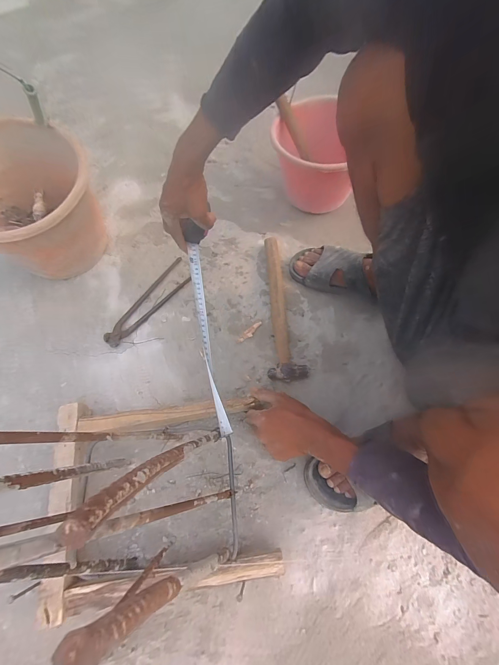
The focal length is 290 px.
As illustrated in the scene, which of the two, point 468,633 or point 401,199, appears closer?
point 401,199

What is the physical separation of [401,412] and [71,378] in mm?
631

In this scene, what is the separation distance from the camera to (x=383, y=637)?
1.402 ft

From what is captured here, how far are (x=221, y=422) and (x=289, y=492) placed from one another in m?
0.19

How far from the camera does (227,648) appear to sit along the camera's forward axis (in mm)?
418

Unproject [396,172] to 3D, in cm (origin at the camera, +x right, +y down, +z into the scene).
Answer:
(13.6, -14.9, 26.9)

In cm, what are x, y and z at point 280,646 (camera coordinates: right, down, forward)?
(4.5, 45.5, 42.0)

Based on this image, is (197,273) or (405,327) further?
(197,273)

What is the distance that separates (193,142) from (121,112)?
0.69 meters

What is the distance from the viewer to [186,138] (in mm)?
405

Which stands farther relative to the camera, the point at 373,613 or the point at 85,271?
the point at 85,271

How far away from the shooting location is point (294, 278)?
0.67 meters

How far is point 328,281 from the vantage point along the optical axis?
2.064 feet

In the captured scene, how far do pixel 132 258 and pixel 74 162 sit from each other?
227mm

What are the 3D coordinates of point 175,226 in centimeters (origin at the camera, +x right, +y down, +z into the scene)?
(-12.2, -17.5, 47.8)

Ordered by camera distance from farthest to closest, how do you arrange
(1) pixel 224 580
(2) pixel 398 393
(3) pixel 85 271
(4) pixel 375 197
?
(3) pixel 85 271 > (2) pixel 398 393 > (1) pixel 224 580 > (4) pixel 375 197

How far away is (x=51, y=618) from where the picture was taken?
1.237ft

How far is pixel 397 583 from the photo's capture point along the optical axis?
0.45m

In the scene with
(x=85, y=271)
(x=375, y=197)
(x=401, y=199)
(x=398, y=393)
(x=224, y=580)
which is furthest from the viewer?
(x=85, y=271)

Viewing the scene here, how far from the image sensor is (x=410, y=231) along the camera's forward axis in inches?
12.24

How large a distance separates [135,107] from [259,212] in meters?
0.54

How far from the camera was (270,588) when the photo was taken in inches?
17.47

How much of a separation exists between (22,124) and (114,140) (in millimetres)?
341
